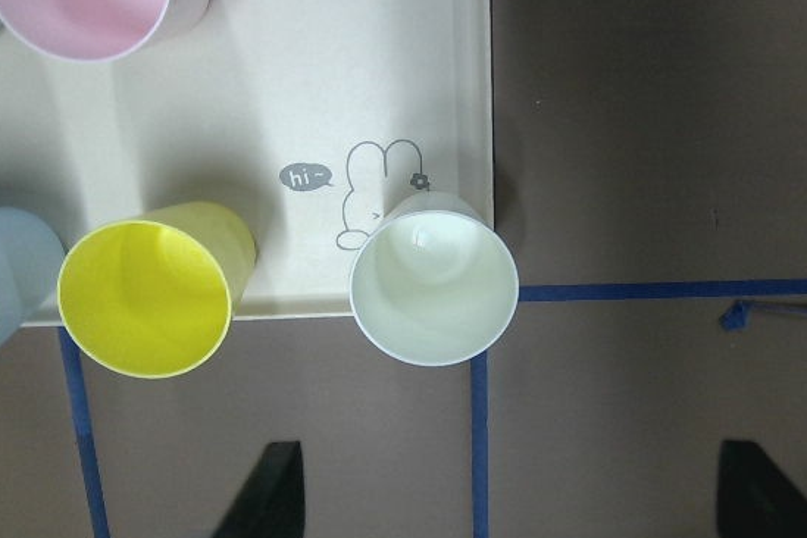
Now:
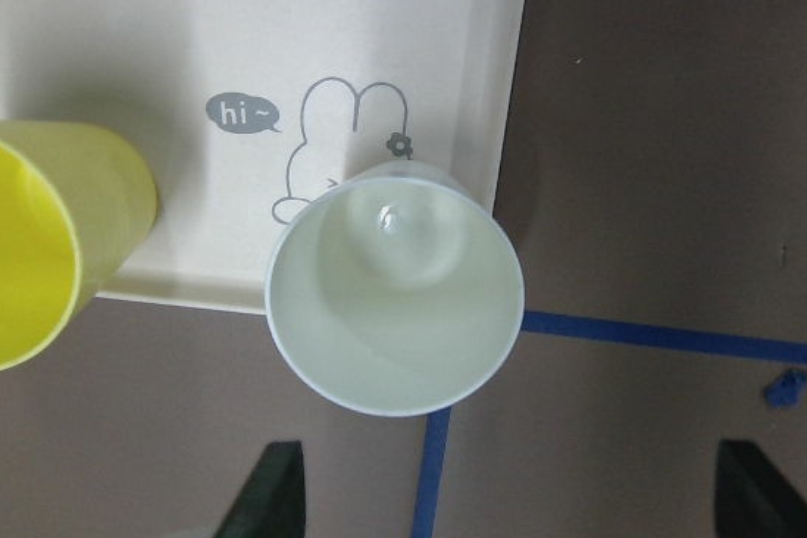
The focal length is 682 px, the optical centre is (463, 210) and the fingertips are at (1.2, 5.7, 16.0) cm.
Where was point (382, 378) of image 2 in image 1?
[433, 344]
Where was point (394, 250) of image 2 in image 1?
[428, 258]
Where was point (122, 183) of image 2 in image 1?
[236, 238]
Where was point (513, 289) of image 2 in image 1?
[510, 274]
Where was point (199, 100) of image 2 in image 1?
[274, 172]
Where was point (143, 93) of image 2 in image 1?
[234, 173]
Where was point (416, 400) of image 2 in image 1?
[457, 354]
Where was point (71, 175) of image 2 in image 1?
[208, 238]
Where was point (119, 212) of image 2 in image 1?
[240, 258]
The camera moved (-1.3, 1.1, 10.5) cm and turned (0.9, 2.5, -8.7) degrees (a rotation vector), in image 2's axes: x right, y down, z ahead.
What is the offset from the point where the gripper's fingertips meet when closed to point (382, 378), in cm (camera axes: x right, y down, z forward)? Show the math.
Same point in image 1: (433, 344)
Lens distortion: small
Without the rotation = (433, 344) rotated by (-0.9, -2.5, 8.7) degrees = (382, 347)
Disparity in y = 347 - 378 = -31 px
Pixels from centre = 347 - 210 = 137 px
Depth = (focal length · move down - pixels from centre · move ahead) / disparity = (682 · 1.1 - 137 · 10.5) / (-31) = (750.2 - 1438.5) / (-31) = -688.3 / (-31) = 22.2 cm
Right of the camera = (x - centre x) · depth / focal length = (382 - 463) · 22.2 / 682 = -2.6 cm
Down from the camera = (y - centre y) · depth / focal length = (378 - 210) · 22.2 / 682 = 5.5 cm
Offset = (right, down, depth) - fingertips = (-2.6, 5.5, 22.2) - (1.2, 5.7, 16.0) = (-3.8, -0.2, 6.2) cm
Between the fingers? no
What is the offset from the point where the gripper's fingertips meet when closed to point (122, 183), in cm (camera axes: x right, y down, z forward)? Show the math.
Same point in image 1: (236, 238)
Lens distortion: small
Without the rotation = (236, 238) rotated by (-0.9, -2.5, 8.7) degrees = (200, 212)
Disparity in x = 200 - 122 = 78 px
Pixels from centre = 200 - 463 = -263 px
Depth = (focal length · move right - pixels from centre · move ahead) / disparity = (682 · (-1.3) - (-263) · 10.5) / 78 = (-886.6 - (-2761.5)) / 78 = 1874.9 / 78 = 24.0 cm
Right of the camera = (x - centre x) · depth / focal length = (122 - 463) · 24.0 / 682 = -12.0 cm
Down from the camera = (y - centre y) · depth / focal length = (183 - 210) · 24.0 / 682 = -1.0 cm
Offset = (right, down, depth) - fingertips = (-12.0, -1.0, 24.0) - (1.2, 5.7, 16.0) = (-13.2, -6.7, 8.0) cm
Between the fingers? no
